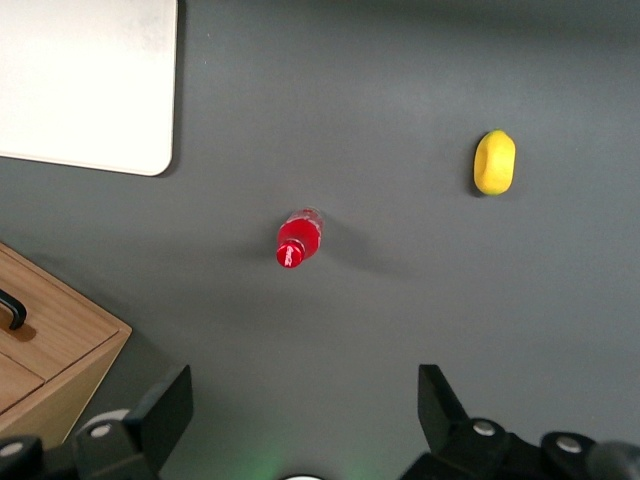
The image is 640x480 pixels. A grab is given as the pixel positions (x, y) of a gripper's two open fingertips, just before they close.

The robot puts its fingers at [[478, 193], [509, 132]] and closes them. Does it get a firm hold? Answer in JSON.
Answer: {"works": true}

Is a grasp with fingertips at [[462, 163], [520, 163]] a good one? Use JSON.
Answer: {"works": true}

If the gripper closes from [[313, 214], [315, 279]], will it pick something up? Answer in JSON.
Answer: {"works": false, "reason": "slips"}

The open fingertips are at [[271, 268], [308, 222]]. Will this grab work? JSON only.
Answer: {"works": true}

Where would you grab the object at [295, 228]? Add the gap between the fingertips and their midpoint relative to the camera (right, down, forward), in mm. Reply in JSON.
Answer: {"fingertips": [[291, 280], [295, 215]], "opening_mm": 74, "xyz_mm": [-34, 9, 425]}

